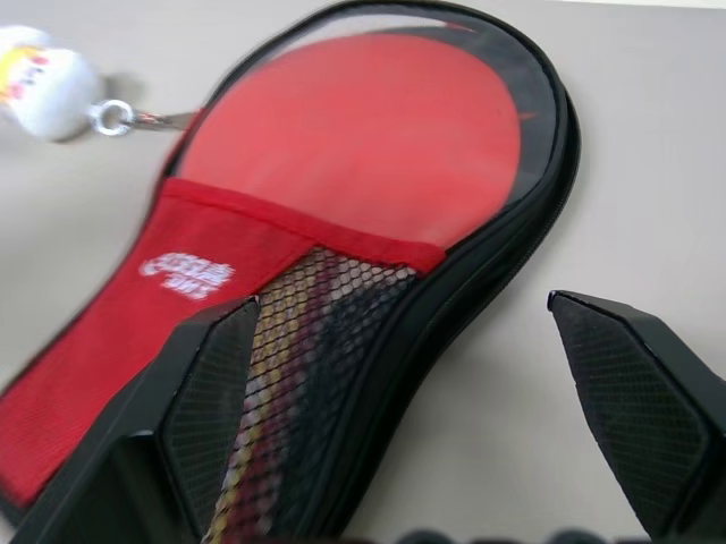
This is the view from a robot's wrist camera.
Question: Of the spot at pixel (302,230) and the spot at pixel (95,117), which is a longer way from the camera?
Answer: The spot at pixel (95,117).

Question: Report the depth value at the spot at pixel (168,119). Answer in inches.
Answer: 10.1 in.

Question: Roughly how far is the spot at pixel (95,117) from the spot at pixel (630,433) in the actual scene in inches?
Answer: 11.8 in.

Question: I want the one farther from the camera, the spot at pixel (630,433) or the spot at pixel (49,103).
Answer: The spot at pixel (49,103).

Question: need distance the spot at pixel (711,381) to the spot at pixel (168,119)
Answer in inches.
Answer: 10.7 in.

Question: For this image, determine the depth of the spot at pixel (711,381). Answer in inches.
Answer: 2.5 in.

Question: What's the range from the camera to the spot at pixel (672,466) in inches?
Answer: 2.5 in.

